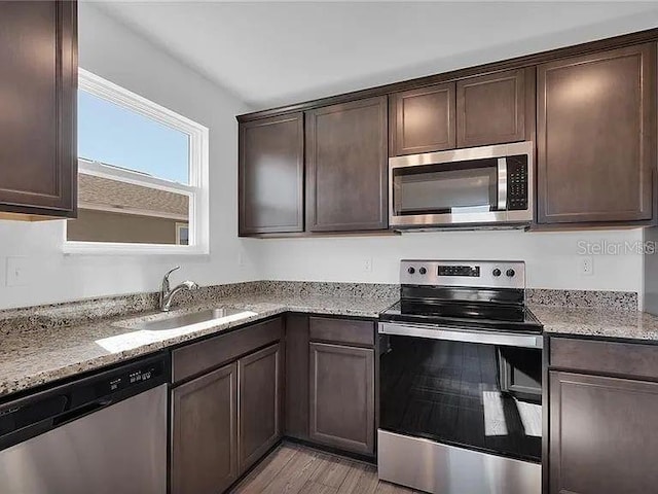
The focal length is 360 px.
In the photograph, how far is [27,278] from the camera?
1.59 meters

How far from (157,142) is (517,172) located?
225cm

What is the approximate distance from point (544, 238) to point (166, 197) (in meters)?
2.55

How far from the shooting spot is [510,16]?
6.19 ft

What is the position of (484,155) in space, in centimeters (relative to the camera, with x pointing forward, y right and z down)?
(213, 93, -54)

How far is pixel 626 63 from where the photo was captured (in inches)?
74.7

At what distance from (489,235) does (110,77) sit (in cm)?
251

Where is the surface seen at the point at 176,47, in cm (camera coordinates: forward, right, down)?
(218, -93, -121)

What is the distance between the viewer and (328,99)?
8.46 ft

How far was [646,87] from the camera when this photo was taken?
1863mm

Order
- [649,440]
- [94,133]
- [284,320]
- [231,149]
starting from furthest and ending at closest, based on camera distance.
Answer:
[231,149] → [284,320] → [94,133] → [649,440]

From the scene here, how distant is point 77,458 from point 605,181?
2648 millimetres

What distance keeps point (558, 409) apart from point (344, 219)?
1.62 meters

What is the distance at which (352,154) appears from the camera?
8.28 ft

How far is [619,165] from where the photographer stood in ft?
6.27

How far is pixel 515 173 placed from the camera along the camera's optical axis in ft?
6.79

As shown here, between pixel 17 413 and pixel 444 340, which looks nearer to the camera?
pixel 17 413

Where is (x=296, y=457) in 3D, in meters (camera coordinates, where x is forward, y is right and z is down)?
(2.29, -0.21, 1.34)

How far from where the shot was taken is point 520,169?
2.06 m

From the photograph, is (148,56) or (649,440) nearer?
(649,440)

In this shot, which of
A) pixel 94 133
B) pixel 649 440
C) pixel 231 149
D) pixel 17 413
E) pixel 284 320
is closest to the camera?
pixel 17 413

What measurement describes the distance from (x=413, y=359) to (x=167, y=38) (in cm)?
232

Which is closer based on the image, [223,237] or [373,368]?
[373,368]
